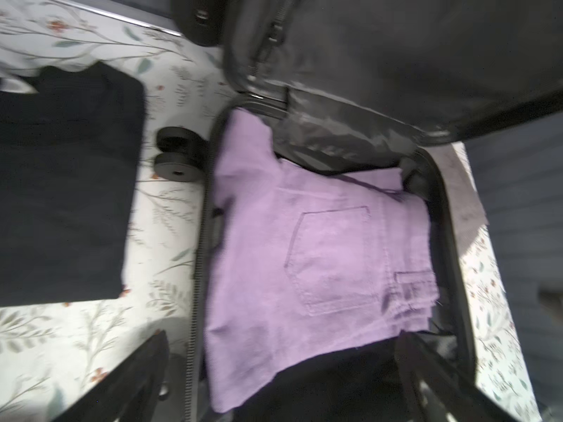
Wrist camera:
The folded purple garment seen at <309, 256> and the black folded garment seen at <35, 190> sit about 0.291 m from each other.
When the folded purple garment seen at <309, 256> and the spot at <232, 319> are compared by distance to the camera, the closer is the spot at <232, 319>.
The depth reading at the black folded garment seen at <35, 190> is 0.225 m.
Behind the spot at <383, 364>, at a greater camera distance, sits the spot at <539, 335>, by 0.212 m.
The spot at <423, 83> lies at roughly 0.263 m from the camera.
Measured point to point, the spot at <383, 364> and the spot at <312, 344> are 0.158 m apart.
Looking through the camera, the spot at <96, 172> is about 0.250 m away.
